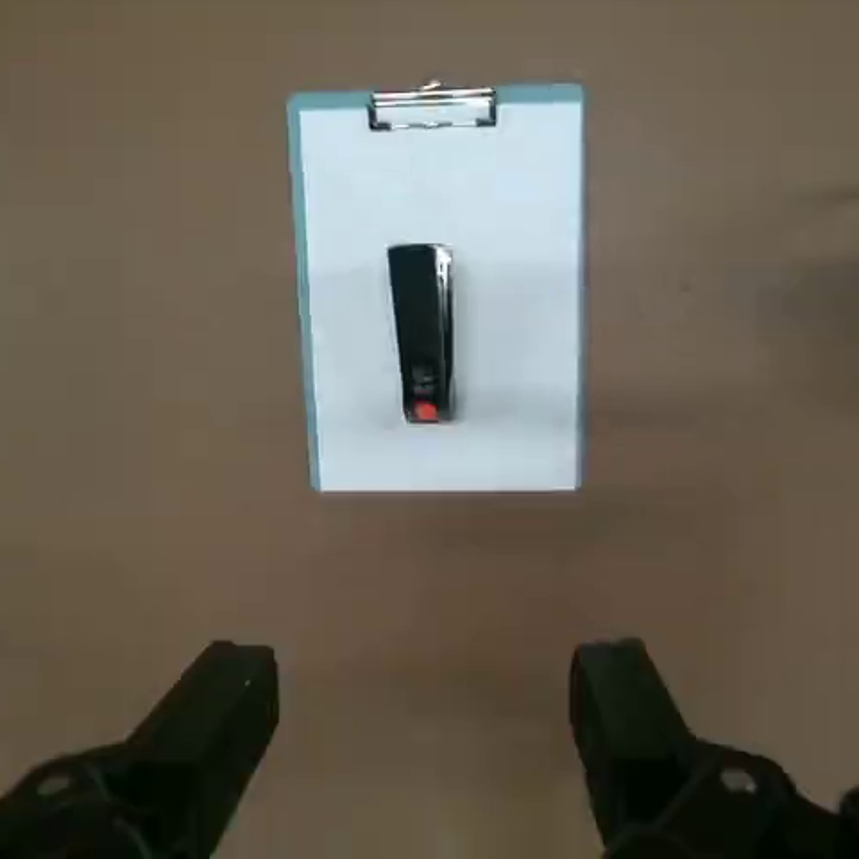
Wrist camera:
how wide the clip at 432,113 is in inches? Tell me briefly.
About 1.2 inches, judging by the image.
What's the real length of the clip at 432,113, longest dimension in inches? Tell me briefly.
That's around 3.8 inches.
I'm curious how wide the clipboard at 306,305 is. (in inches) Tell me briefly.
Something like 8.8 inches.
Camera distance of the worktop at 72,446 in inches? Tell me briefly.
The camera is 22.7 inches from the worktop at 72,446.
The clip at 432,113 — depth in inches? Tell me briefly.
About 20.0 inches from the camera.
